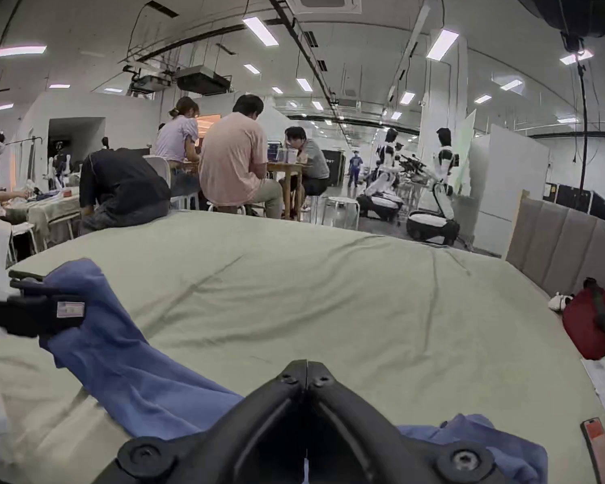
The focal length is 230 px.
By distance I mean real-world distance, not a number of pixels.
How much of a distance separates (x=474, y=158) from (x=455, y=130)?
254.5cm

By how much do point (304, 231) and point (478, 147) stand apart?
335.6 cm

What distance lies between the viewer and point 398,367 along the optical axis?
0.970ft

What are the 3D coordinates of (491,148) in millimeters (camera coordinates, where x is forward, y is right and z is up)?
(2125, 2360, 1252)

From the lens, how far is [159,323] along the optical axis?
330mm

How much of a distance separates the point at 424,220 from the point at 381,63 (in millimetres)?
5866

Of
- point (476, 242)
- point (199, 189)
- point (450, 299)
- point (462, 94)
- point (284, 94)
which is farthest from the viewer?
point (284, 94)

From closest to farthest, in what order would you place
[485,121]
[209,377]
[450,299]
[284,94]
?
1. [209,377]
2. [450,299]
3. [485,121]
4. [284,94]

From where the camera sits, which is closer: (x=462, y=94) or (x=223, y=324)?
(x=223, y=324)

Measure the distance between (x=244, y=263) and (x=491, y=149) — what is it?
3226 mm

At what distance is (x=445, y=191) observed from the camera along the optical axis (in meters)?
2.591

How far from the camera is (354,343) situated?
344 mm

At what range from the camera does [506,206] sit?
7.287 ft

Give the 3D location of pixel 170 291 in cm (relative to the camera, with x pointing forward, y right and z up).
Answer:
(42.7, -27.9, -9.9)

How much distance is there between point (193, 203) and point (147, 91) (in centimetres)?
676.2

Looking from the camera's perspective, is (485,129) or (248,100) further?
(485,129)

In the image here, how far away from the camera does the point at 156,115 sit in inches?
227.84

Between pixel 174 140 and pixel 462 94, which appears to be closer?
pixel 174 140

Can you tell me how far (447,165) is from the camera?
237.2 cm

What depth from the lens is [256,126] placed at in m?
1.455

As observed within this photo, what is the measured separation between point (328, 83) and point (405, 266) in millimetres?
8361

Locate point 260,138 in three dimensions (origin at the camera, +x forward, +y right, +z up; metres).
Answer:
(1.477, -0.289, 0.711)

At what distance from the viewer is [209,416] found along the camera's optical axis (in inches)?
6.67
